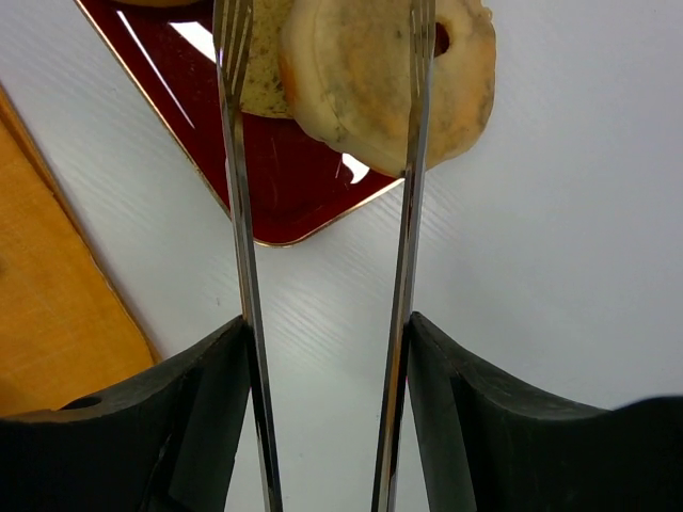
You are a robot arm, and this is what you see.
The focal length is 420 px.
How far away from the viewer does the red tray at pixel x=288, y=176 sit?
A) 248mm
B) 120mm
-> A
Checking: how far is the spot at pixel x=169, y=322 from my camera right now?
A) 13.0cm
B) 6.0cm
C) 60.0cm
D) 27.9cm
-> D
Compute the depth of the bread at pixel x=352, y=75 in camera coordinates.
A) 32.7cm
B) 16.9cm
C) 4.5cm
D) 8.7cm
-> B
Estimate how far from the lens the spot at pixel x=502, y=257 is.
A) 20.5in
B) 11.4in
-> B
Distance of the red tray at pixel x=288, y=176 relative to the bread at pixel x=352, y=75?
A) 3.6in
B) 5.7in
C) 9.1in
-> A
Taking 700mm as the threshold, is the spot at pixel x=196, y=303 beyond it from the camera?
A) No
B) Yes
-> A
